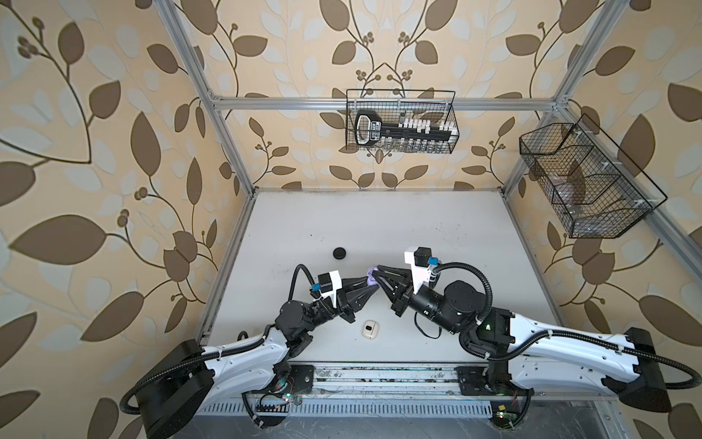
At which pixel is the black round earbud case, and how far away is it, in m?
(339, 253), 1.010 m
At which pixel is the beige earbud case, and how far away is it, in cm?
(370, 330), 81.8 cm
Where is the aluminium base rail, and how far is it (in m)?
(324, 378), 0.761 m
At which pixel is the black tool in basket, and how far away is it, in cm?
(369, 130), 85.2 cm
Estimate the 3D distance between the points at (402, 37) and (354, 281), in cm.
71.5
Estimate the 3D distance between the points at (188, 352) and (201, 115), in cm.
78.6
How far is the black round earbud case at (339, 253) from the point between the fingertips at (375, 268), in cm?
41.7
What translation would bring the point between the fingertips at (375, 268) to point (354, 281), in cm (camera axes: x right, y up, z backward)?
-4.7, -3.6, -2.5
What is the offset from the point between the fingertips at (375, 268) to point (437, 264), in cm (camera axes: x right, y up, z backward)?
11.3, 2.6, 9.6
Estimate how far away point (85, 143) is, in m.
0.538
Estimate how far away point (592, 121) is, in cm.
77.1
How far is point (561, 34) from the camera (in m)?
0.788
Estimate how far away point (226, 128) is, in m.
1.021
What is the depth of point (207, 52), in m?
0.832
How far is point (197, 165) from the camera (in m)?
0.898
